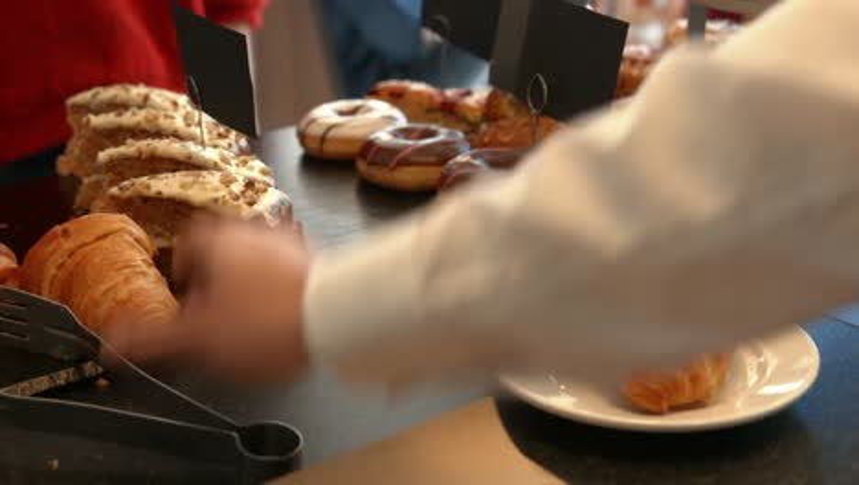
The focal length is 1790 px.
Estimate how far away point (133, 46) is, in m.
1.97
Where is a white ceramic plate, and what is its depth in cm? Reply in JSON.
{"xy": [733, 405], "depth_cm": 122.1}
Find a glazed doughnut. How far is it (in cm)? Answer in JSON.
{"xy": [410, 157], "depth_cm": 167.8}
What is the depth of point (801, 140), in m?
0.95
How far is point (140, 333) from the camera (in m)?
1.32
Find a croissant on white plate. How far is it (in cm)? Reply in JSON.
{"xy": [680, 384], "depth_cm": 121.1}
